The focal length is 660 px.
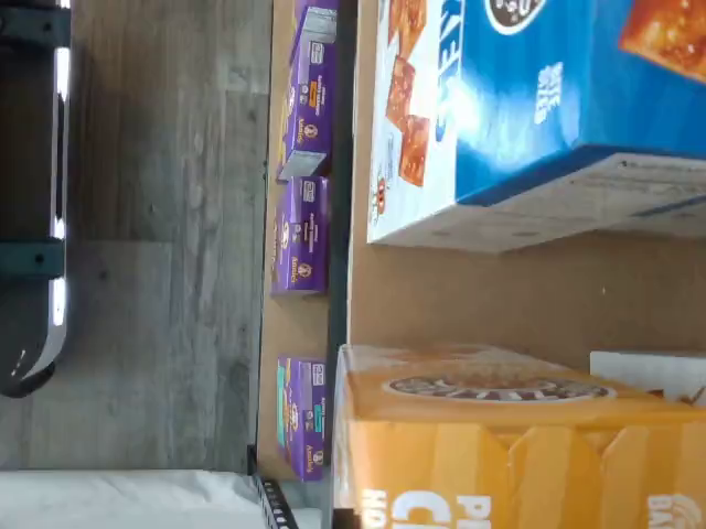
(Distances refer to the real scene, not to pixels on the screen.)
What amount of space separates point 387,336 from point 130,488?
73.5 cm

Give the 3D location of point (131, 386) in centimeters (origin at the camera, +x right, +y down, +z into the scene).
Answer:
(-34.8, 16.6, 101.0)

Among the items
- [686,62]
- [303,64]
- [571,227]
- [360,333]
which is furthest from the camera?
[303,64]

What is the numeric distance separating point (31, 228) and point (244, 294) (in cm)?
40.8

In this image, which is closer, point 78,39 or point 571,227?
point 571,227

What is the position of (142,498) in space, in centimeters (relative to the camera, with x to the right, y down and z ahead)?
(-30.9, 31.2, 94.1)

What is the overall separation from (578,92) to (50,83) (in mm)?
685

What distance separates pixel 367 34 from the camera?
0.360 m

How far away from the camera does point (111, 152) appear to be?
102.6 cm

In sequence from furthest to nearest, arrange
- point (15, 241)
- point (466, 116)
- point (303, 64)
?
point (303, 64)
point (15, 241)
point (466, 116)

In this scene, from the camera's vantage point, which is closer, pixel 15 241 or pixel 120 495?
pixel 15 241

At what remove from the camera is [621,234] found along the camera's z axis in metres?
0.385

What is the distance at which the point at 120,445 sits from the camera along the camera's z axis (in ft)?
3.281

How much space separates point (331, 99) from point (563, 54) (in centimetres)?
69.0

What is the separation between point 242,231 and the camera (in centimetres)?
106.2

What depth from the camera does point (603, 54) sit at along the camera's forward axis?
0.480 feet

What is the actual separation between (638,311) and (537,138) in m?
0.251

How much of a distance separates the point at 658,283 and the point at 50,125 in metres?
0.609

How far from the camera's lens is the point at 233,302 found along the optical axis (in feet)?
3.452

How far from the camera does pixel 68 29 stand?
684 mm

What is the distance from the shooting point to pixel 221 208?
1057mm

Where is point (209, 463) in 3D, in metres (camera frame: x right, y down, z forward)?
(-0.236, 0.287, 1.027)

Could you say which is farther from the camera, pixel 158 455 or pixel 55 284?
pixel 158 455
